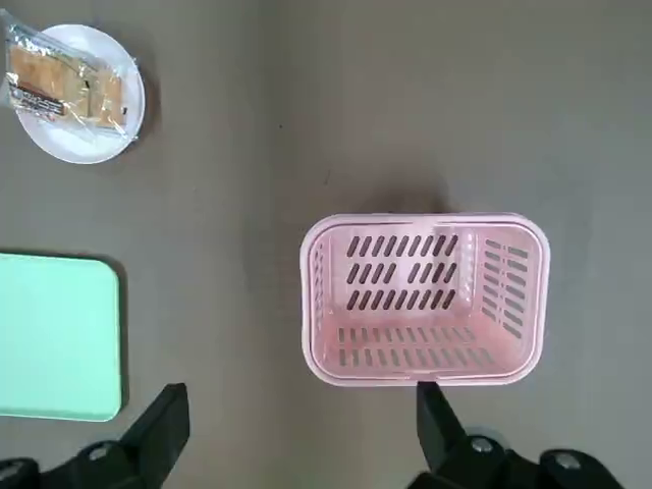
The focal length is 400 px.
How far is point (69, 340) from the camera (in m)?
0.615
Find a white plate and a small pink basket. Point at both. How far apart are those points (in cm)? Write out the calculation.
White plate: pixel (66, 147), depth ≈ 56.8 cm
Small pink basket: pixel (415, 297), depth ≈ 59.7 cm
Gap in the image plane ≈ 55.7 cm
Depth gap = 59.7 - 56.8 = 2.9 cm
Distance = sqrt(gap in the image plane^2 + depth gap^2) = sqrt(55.7^2 + 2.9^2) = 55.8 cm
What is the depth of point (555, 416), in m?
0.624
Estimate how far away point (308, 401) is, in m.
0.629
